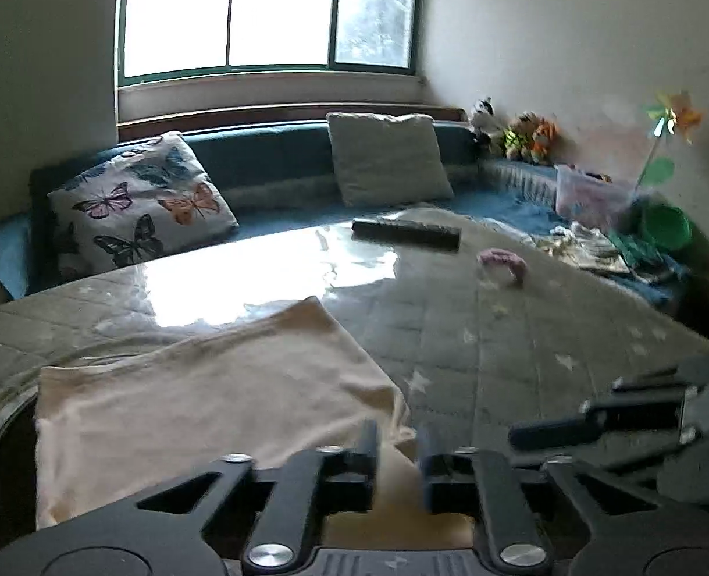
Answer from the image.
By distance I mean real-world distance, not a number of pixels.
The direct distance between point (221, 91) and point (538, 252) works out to 2283 millimeters.
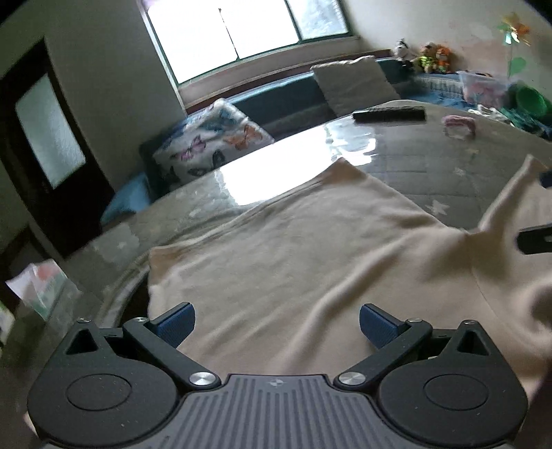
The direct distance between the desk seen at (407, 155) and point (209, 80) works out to 2332 millimeters.
